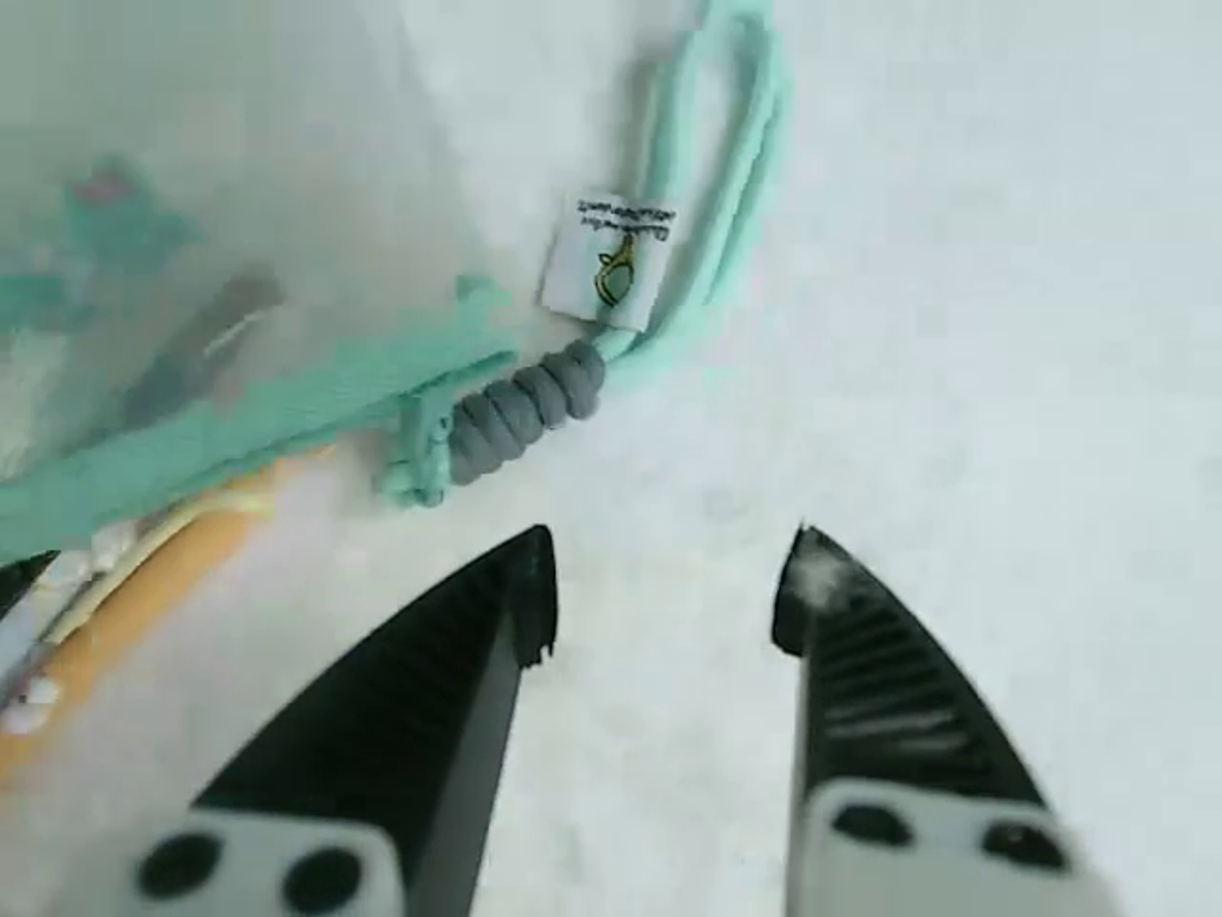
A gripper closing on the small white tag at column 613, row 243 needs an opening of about 1.1 inches.
